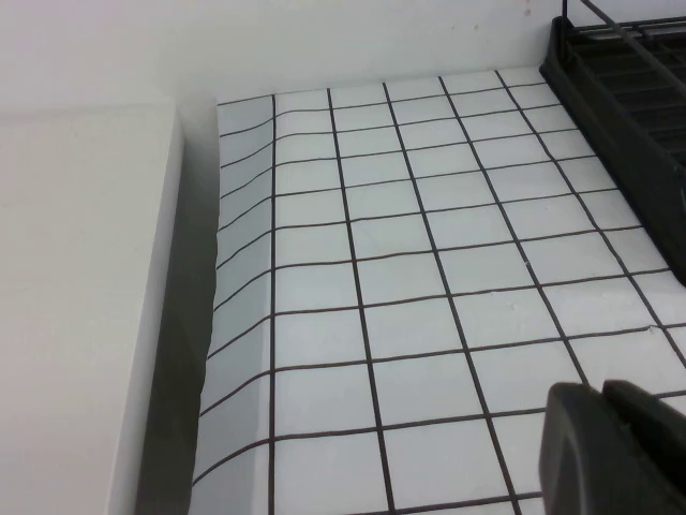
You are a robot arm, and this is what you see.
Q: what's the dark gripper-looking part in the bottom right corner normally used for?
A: It is normally used for grasping and moving objects.
Q: How far into the scene is the gridded table @ column 406, row 267, counting from the camera? Use inches.
A: 15.9
Q: Range to the white block @ column 85, row 302? Use inches.
A: 16.0
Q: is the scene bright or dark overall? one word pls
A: Bright
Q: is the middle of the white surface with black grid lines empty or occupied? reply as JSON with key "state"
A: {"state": "empty"}
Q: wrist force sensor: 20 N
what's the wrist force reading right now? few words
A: 20 N
Q: Please compare the spot at column 415, row 487 and the spot at column 150, row 371 and say which is nearer to the camera.
A: spot at column 415, row 487
